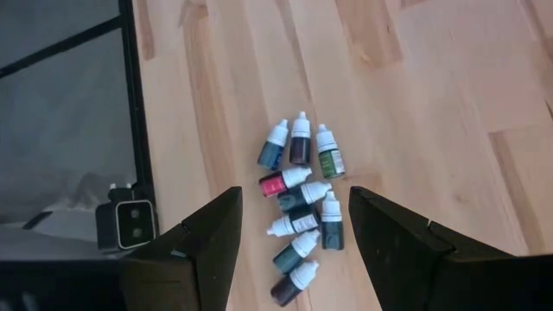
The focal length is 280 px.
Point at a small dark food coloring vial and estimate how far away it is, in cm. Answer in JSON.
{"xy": [270, 158], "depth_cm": 25.3}
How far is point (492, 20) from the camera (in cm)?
23.2
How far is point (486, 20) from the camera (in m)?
0.23
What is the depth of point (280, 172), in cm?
25.2
